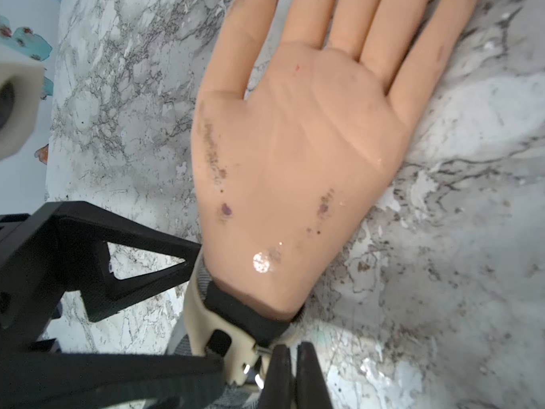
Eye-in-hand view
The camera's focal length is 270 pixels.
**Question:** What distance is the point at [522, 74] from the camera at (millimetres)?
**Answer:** 85 mm

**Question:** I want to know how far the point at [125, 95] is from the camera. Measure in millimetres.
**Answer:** 304 mm

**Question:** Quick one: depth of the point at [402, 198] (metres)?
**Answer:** 0.108 m

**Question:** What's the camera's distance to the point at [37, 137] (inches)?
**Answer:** 22.5 in

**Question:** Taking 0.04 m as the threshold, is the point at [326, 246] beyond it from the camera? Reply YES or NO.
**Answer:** YES

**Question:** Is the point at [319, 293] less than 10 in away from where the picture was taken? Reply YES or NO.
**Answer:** YES

